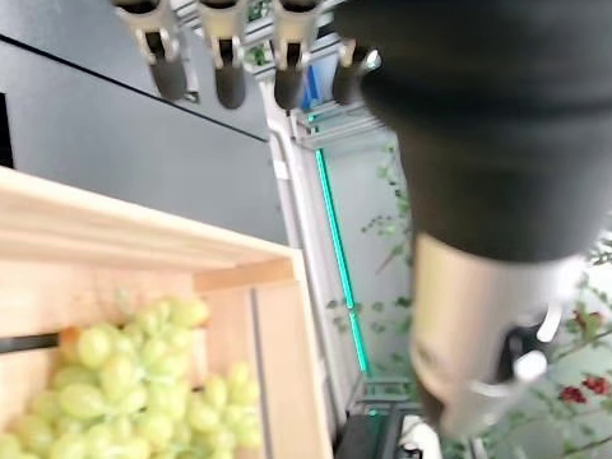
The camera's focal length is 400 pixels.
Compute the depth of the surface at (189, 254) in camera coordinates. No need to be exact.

The distance between the lens and the surface at (189, 254) is 32 centimetres.

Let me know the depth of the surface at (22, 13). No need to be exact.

Relative to the camera, the surface at (22, 13) sits at a depth of 29 centimetres.

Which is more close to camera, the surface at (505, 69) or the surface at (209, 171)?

For the surface at (505, 69) versus the surface at (209, 171), closer to the camera is the surface at (505, 69).

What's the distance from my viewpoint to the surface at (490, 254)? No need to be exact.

The surface at (490, 254) lies at roughly 7 centimetres from the camera.

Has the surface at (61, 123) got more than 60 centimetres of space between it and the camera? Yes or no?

no

